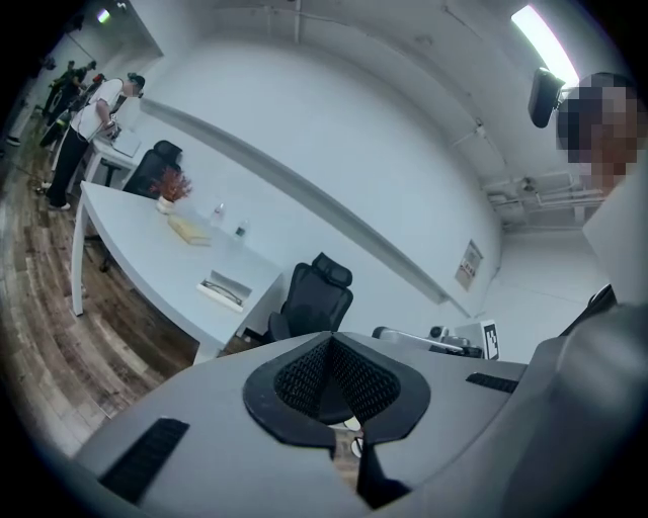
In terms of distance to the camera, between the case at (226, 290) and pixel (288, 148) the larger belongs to pixel (288, 148).
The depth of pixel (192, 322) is 279 mm.
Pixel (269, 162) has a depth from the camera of 1149 mm.
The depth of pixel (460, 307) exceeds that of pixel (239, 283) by 1054 mm.
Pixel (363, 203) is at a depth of 1190 mm.
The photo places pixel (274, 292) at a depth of 1281 mm.
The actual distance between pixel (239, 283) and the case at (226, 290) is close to 53 mm.
